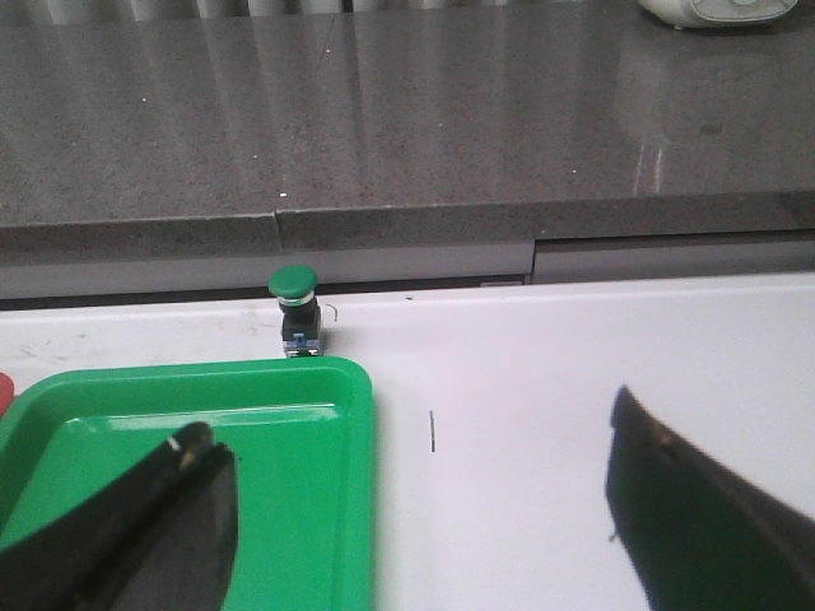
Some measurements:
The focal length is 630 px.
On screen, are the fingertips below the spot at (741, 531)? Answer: No.
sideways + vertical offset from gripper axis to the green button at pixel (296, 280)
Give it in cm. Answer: The in-plane displacement from the gripper axis to the green button at pixel (296, 280) amounts to 9.0cm left and 9.3cm down.
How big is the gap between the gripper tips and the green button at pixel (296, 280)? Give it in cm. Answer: From the fingertips, the distance to the green button at pixel (296, 280) comes to 38.4cm.
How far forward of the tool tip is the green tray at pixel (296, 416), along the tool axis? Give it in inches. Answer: Projected onto the approach axis, the distance from the fingertips to the green tray at pixel (296, 416) comes to 12.3in.
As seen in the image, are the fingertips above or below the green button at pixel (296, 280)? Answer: In the image, the fingertips are below the green button at pixel (296, 280).
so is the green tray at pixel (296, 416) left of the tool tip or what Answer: Yes.
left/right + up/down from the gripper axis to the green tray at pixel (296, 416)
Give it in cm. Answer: In the tool frame, pointing the fingers straight at the green tray at pixel (296, 416) calls for a shift of 8.7cm left and 18.5cm down.
